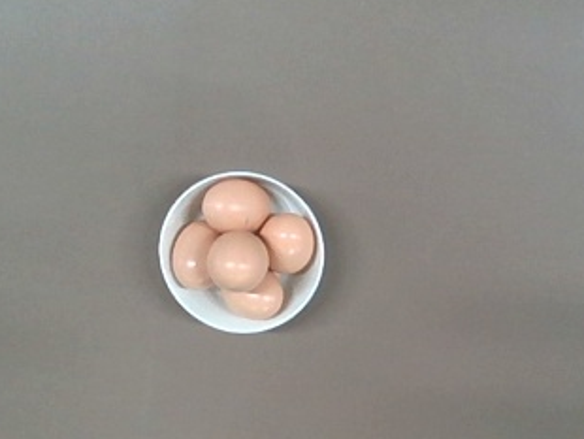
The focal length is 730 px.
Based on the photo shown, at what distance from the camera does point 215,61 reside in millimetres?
556

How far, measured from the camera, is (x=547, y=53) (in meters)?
0.54

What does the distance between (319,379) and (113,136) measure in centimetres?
25.2

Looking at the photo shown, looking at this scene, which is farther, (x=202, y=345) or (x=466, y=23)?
(x=202, y=345)

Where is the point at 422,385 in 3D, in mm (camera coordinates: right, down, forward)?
(108, 137, 590)

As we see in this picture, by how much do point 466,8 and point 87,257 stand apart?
345 millimetres

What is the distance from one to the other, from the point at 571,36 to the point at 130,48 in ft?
1.06

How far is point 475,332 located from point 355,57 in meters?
0.23

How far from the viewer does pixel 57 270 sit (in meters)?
0.59

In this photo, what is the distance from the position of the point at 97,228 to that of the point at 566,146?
36.8 centimetres

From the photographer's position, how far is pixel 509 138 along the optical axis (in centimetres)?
55.4

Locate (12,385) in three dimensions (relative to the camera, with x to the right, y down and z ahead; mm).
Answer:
(-235, 140, 609)

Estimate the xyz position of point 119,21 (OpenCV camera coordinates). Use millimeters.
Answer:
(-126, -144, 555)

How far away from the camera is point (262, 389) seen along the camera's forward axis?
598 millimetres

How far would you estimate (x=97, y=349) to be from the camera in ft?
1.97

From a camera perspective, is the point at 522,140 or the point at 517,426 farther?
the point at 517,426

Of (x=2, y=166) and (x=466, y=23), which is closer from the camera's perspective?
(x=466, y=23)

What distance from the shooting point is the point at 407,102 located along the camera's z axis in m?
0.55

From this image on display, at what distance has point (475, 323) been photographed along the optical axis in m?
0.58

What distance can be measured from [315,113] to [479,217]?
0.490ft

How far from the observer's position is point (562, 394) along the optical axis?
58.5cm
